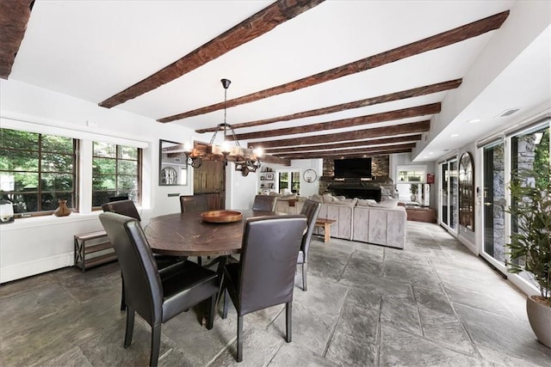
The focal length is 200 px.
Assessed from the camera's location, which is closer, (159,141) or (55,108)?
(55,108)

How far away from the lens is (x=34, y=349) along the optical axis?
1477 mm

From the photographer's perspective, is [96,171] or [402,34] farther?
[96,171]

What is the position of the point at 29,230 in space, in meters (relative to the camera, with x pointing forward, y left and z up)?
(2.57, 3.10, -0.60)

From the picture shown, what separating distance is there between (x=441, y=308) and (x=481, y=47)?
7.68 ft

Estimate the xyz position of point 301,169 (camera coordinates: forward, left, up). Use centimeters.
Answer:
(852, -110, 58)

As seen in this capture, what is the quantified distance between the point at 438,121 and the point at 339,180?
493 cm

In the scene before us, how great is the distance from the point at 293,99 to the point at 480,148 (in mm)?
3262

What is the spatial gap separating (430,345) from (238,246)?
1.62 metres

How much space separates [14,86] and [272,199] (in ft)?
11.4

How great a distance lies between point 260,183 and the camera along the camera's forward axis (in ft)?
30.4

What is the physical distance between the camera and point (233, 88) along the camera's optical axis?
94.9 inches

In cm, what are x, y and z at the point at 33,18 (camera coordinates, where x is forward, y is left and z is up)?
(143, 170, 116)

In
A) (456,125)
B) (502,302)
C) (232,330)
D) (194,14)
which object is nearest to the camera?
(194,14)

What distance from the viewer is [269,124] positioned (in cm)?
388

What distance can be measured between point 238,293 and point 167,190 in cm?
339

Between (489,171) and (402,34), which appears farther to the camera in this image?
(489,171)

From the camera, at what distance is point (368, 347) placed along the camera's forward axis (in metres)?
1.51

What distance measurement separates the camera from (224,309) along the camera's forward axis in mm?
1818

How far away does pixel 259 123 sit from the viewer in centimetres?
376

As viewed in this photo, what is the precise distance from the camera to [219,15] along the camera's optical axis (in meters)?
1.37

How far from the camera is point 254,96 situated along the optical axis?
258 cm

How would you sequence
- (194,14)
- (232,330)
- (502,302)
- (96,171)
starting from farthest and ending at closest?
(96,171) > (502,302) > (232,330) > (194,14)
